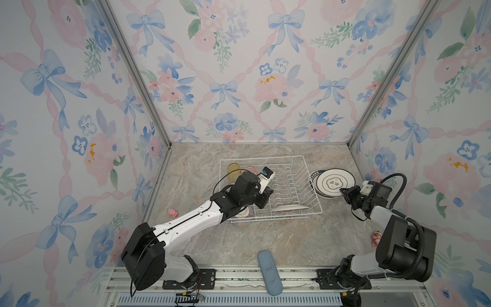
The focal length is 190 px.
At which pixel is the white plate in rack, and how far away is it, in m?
(287, 207), 0.821 m
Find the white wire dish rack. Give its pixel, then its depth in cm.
(295, 193), 98.0 cm
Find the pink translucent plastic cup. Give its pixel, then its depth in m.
(250, 168), 0.968 m
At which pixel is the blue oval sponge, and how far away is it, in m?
(267, 265), 0.763 m
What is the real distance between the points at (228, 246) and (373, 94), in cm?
105.0
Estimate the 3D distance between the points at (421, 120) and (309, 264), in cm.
75.8
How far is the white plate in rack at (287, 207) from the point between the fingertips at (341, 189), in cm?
31.0
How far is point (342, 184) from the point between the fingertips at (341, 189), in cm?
2.9
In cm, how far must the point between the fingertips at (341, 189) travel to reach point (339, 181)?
4.7
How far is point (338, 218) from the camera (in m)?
0.92
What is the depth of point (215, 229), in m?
0.89
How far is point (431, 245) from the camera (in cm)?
44.7
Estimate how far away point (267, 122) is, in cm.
115.0
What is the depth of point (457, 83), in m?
0.63
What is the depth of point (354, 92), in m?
1.00
